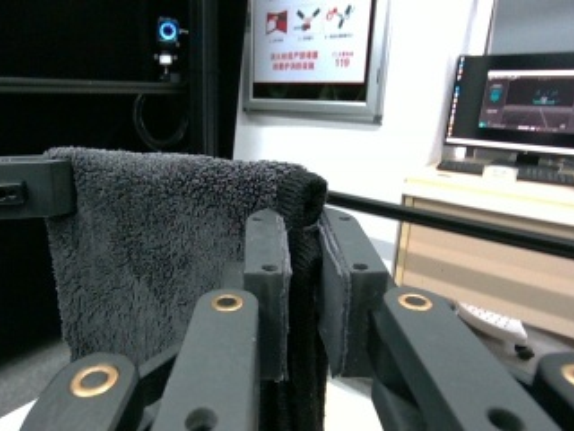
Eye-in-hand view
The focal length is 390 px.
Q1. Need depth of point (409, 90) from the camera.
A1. Around 140.4 centimeters.

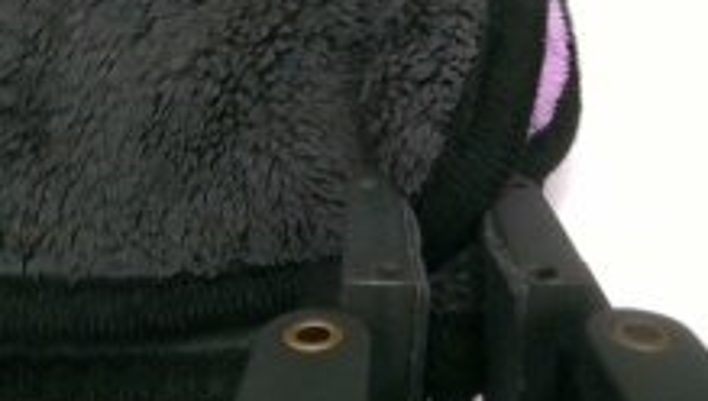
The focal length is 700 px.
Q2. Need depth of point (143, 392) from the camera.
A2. Around 9.2 centimeters.

